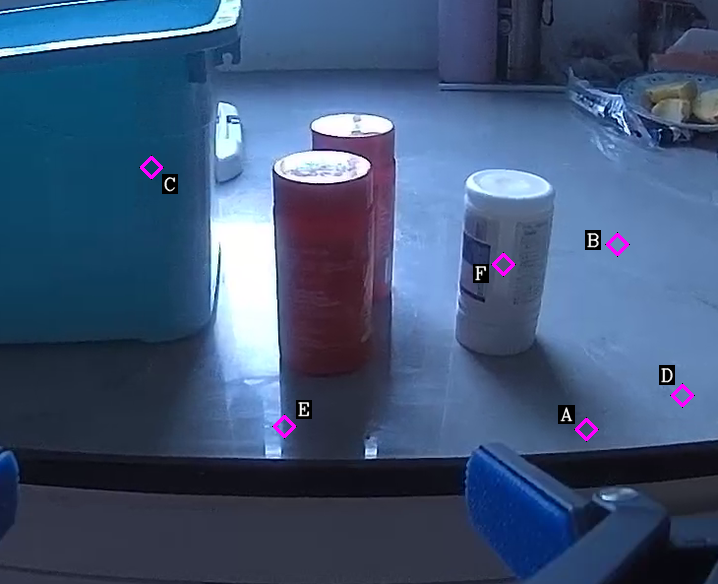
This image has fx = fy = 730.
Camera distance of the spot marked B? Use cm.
52.7 cm
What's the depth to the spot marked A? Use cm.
34.1 cm
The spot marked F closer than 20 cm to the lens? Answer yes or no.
no
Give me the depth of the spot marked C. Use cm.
33.7 cm
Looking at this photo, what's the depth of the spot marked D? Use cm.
36.3 cm
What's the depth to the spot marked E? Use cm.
34.2 cm
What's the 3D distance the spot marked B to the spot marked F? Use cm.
20.0 cm
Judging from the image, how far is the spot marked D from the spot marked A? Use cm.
6.7 cm
